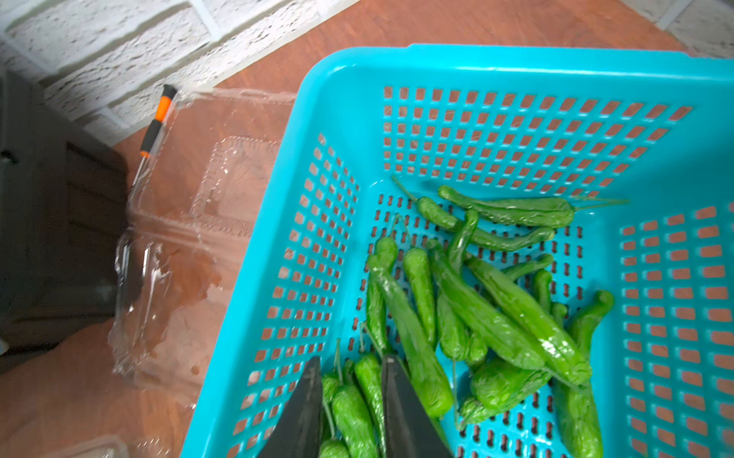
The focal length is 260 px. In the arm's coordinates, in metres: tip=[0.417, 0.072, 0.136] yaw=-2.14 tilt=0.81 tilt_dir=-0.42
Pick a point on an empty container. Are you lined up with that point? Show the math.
Empty container: pixel (207, 221)
Where the gripper would land if lowered straight down: (381, 349)
Offset right in the image ≈ -0.180 m
Offset up in the image ≈ 0.108 m
Image right, in the arm's axes = (cos(yaw), sin(yaw)) = (cos(-2.14), sin(-2.14)) = (-0.539, -0.842)
Image up, in the arm's axes = (-sin(yaw), cos(yaw)) = (0.842, -0.539)
Move = offset right × image right + offset up × image up = -0.180 × (-0.539, -0.842) + 0.108 × (0.842, -0.539) = (0.188, 0.093) m
Goal = tip + move = (0.417, 0.072) + (0.188, 0.093) = (0.605, 0.165) m
Distance to move = √(0.188² + 0.093²) = 0.210 m
Lined up (within 0.02 m)? 0.210 ≥ 0.02, so no
